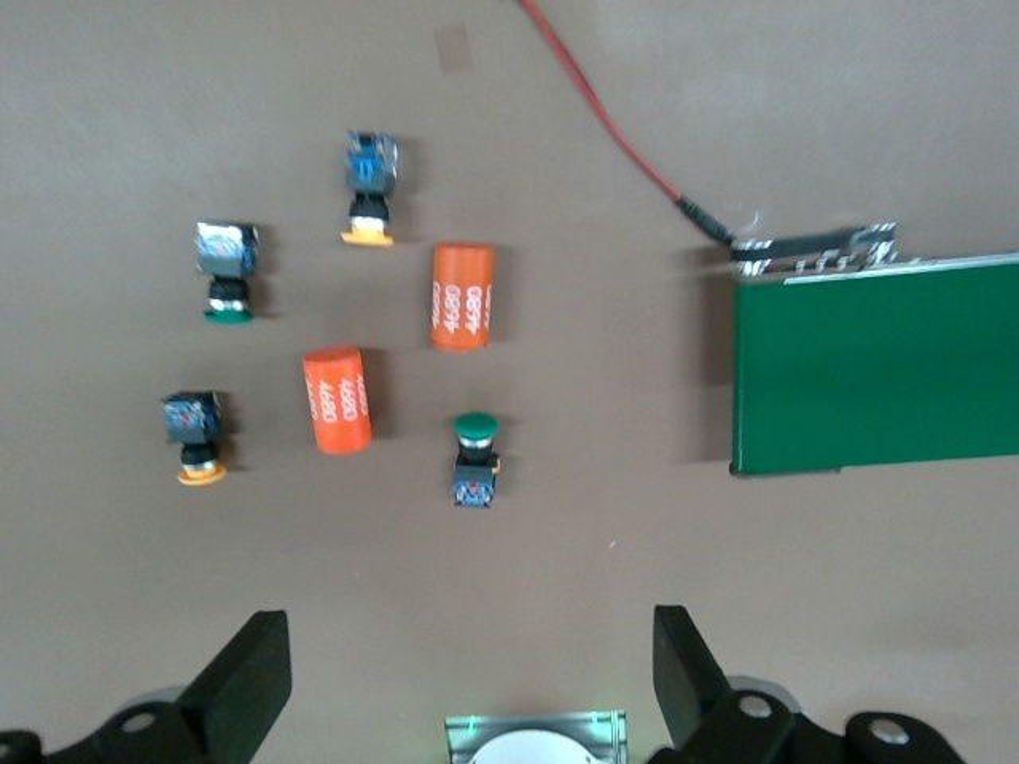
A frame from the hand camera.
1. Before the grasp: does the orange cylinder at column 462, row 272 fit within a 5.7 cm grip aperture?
Yes.
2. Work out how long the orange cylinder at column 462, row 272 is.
8.1 cm.
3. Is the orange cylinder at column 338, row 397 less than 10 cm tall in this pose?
Yes.
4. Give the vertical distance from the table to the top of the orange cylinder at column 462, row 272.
4.0 cm.
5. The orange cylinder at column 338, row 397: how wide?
4.6 cm.
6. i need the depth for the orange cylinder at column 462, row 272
46.1 cm.
